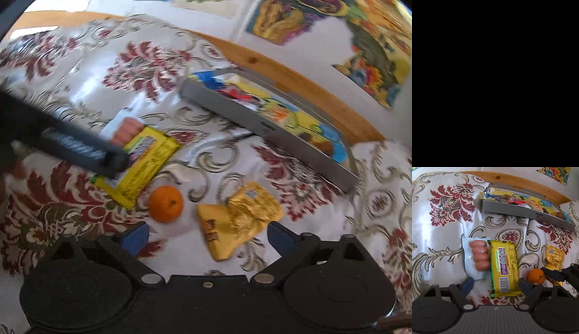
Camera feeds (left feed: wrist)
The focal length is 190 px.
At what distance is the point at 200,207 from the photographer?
0.685ft

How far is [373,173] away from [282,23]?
1.644 ft

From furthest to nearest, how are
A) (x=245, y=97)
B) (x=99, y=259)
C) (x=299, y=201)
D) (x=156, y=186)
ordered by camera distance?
(x=245, y=97), (x=299, y=201), (x=156, y=186), (x=99, y=259)

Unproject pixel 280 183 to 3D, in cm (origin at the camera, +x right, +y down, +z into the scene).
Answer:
(9.8, 0.8, 25.0)

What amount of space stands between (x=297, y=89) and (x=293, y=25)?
228 mm

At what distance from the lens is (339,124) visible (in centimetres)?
42.8

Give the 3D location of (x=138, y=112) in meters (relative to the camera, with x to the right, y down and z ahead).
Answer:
(-0.117, -0.108, 0.295)

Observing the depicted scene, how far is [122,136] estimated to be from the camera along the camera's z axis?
23.4 centimetres

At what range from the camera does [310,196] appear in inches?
9.45

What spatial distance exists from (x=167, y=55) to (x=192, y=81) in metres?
0.116

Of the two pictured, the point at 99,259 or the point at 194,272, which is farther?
the point at 194,272

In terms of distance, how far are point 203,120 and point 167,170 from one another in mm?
144

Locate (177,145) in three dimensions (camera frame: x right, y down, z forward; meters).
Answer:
(-0.040, -0.041, 0.246)

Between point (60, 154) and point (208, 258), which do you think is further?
point (208, 258)

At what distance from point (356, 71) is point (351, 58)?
43mm

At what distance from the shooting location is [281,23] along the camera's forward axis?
1.378 feet

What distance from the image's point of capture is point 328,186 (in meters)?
0.255

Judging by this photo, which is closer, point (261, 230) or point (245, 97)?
point (261, 230)

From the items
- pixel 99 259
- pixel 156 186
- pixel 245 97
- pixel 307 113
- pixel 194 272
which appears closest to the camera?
pixel 99 259

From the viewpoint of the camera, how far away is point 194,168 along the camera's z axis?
233 millimetres

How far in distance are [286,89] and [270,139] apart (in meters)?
0.268

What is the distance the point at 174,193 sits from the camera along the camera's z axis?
197mm

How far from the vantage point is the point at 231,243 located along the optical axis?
18.5cm
